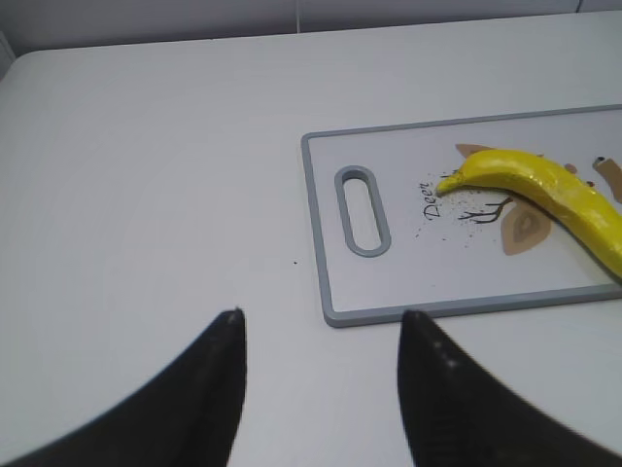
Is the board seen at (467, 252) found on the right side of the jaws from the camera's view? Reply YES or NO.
YES.
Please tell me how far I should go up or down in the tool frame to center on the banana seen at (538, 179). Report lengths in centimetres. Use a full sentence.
The up/down offset of the banana seen at (538, 179) from the tool axis, in the gripper's own frame, is 4.2cm down.
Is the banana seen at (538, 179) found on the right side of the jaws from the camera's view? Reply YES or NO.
YES.
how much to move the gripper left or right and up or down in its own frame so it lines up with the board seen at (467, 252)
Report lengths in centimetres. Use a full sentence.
To line the gripper up with the board seen at (467, 252) in its own frame, it should move 12.8cm right and 9.6cm down.
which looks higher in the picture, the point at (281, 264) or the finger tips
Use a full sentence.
The point at (281, 264) is higher in the picture.
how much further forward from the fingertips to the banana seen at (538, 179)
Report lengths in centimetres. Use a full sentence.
Along where the gripper points, the separation between its tips and the banana seen at (538, 179) is 30.7cm.
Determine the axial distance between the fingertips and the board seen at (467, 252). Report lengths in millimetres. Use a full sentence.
The forward distance from the fingertips along the tool axis to the board seen at (467, 252) is 271mm.
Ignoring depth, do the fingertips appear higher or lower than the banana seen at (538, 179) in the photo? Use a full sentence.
The fingertips are lower in the photo.
